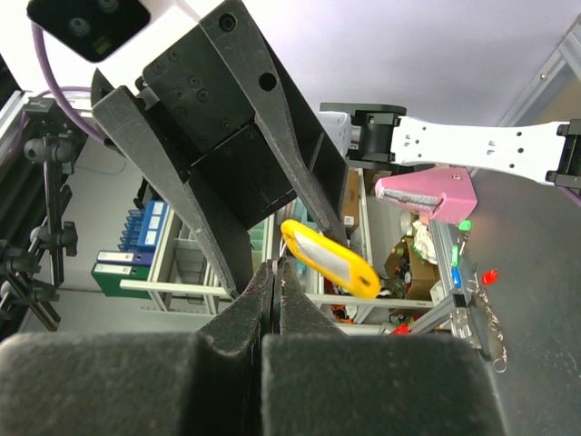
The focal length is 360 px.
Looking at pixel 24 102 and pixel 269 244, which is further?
pixel 269 244

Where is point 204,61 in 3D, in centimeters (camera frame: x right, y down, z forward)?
(-4.3, -7.8, 17.4)

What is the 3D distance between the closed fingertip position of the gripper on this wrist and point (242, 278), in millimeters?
16

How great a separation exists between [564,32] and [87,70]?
79.2 cm

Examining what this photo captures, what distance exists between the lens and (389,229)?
2.73m

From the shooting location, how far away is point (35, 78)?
0.64 m

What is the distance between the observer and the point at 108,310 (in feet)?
8.13

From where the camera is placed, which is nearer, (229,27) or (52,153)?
(229,27)

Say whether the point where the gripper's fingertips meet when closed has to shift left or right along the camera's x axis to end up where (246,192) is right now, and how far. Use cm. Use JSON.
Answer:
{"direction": "left", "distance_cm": 2.0}

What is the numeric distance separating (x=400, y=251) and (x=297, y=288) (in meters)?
2.25

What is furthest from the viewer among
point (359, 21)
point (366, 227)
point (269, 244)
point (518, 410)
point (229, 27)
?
point (366, 227)

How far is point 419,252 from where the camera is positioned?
6.778 feet

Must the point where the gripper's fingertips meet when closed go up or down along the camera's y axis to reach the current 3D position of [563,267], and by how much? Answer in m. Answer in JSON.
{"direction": "down", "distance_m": 0.051}

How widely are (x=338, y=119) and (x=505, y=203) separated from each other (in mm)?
406

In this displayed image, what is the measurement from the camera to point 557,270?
1.749 feet

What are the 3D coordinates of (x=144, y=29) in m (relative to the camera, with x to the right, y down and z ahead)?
(-0.075, -0.097, 0.180)

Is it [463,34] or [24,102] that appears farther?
[24,102]

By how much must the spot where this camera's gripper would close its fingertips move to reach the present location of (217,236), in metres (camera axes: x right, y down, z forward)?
(-0.026, -0.012, 0.005)

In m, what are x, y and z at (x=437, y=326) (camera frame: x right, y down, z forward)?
(0.353, 0.261, 0.867)

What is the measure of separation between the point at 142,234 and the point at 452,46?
1.98 meters

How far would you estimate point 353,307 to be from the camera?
7.178 ft

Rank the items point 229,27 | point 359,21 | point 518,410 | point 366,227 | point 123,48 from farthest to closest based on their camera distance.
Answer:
point 366,227 > point 518,410 > point 359,21 > point 123,48 > point 229,27

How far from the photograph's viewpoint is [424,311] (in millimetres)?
2099

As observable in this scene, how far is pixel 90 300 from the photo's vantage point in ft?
8.24

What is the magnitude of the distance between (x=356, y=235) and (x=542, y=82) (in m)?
1.74

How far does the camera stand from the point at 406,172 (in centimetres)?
81.6

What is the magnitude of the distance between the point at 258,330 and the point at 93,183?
307.0cm
